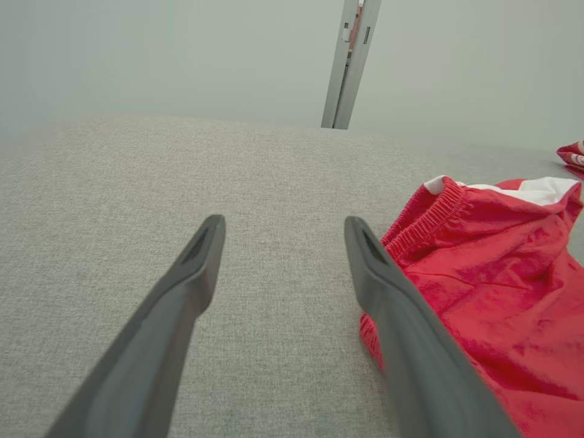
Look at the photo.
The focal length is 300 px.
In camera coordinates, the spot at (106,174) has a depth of 11.6 in.
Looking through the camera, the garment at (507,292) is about 9.5 in away.
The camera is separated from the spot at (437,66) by 28.8 in.
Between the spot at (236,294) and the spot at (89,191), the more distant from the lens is the spot at (89,191).
